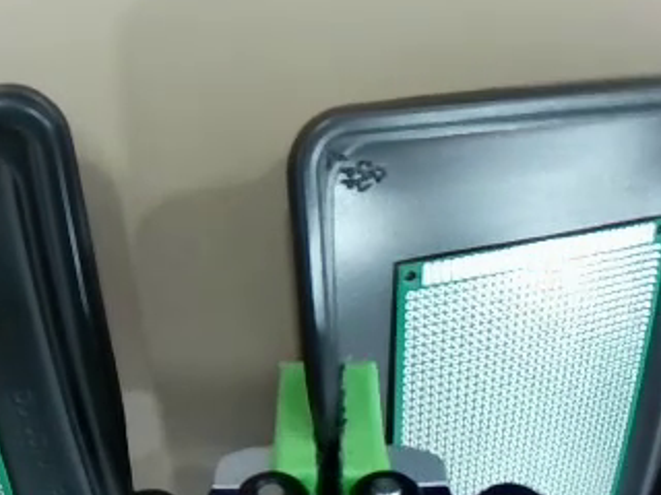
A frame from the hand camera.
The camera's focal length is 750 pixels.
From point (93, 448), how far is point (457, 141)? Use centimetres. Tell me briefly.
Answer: The segment joining point (93, 448) and point (457, 141) has a length of 9.8 centimetres.
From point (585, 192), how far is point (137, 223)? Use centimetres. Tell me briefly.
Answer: The segment joining point (585, 192) and point (137, 223) has a length of 10.2 centimetres.
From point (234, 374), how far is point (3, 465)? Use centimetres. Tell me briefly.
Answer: The segment joining point (234, 374) and point (3, 465) has a length of 5.9 centimetres.
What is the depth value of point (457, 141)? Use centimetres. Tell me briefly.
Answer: From where the picture was taken, point (457, 141) is about 15.5 centimetres away.
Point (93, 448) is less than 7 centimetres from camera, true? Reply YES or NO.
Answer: NO
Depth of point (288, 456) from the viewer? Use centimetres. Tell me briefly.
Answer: The estimated depth of point (288, 456) from the camera is 13.0 centimetres.
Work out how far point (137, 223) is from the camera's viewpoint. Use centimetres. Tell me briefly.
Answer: Measured from the camera, point (137, 223) is 14.6 centimetres away.
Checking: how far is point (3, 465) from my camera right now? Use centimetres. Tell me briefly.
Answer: The camera is separated from point (3, 465) by 15.6 centimetres.
